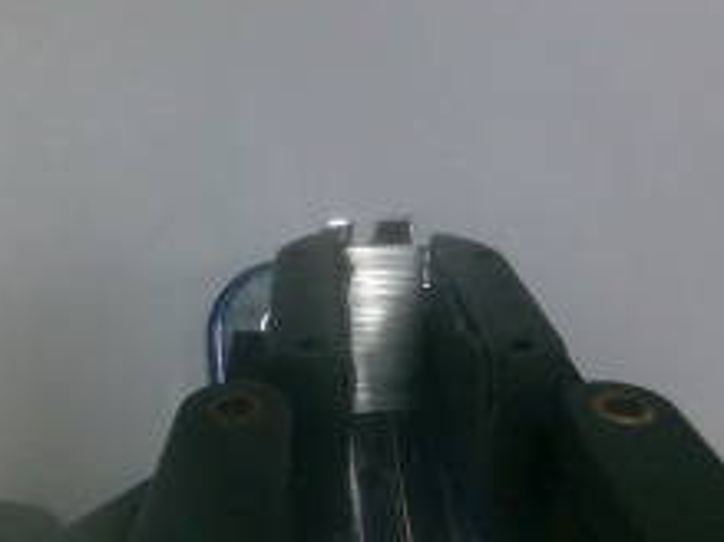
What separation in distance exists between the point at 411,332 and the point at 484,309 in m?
0.019

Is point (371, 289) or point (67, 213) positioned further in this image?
point (67, 213)

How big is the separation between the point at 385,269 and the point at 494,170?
2.88 inches

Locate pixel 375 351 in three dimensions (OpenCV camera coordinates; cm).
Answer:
(0.2, 1.1, 9.8)

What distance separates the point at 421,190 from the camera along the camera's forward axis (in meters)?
0.161

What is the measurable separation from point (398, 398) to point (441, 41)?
109 millimetres

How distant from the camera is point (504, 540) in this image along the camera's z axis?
0.077 metres

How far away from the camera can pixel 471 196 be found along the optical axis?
0.162 m

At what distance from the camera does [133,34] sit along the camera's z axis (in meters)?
0.170

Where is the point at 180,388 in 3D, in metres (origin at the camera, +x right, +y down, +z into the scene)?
(-0.036, 0.023, 0.142)

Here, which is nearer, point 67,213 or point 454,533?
point 454,533

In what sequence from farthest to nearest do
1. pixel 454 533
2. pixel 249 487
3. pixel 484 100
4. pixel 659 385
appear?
pixel 484 100
pixel 659 385
pixel 454 533
pixel 249 487

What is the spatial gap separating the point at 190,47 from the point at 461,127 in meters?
0.068

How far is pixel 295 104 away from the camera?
0.546 ft

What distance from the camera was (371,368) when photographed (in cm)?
9.8

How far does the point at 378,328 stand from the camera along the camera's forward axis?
99 mm

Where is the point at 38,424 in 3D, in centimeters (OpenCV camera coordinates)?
(-6.3, 3.0, 13.7)

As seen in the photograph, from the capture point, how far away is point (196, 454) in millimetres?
62

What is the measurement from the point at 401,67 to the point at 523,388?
4.59 inches

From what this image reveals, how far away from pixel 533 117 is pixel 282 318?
110 mm

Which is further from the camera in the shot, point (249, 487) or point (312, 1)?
point (312, 1)

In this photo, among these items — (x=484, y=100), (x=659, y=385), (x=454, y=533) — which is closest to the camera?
(x=454, y=533)

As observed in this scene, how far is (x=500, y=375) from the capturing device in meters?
0.073
